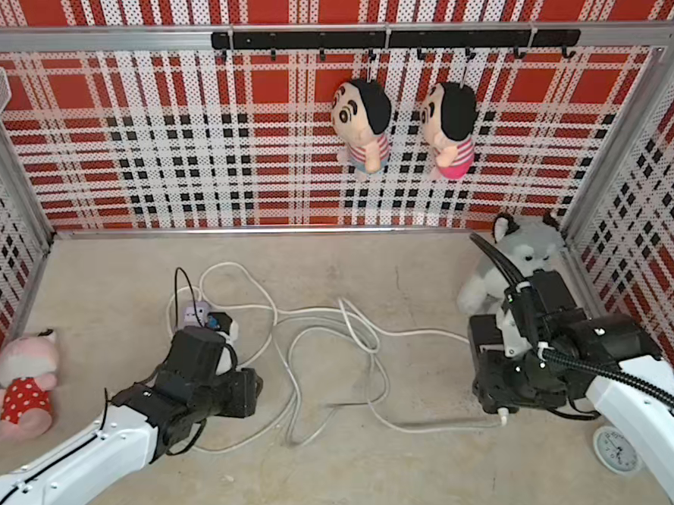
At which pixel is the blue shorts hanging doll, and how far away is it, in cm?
(361, 111), 92.6 cm
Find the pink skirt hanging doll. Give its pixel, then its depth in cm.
(449, 117), 94.2 cm
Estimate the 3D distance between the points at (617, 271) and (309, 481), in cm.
75.6
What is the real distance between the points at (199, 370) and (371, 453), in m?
0.373
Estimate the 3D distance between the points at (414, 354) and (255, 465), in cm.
35.2
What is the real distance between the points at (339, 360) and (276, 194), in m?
0.421
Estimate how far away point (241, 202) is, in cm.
124.7
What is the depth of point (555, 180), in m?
1.189
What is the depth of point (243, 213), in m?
1.273
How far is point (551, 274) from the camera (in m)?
0.623
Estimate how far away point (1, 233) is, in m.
1.112
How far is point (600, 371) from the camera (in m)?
0.513
